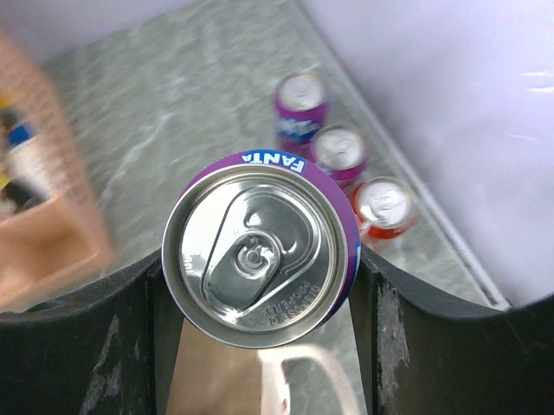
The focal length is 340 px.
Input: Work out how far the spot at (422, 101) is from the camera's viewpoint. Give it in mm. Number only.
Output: 427
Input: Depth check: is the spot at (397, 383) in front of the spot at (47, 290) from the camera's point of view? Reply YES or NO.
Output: YES
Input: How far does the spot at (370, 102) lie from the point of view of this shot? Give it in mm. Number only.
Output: 536
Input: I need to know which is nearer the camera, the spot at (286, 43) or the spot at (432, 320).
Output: spot at (432, 320)
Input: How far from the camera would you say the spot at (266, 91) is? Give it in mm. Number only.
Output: 516
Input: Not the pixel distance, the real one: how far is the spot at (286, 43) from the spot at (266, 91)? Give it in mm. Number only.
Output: 97
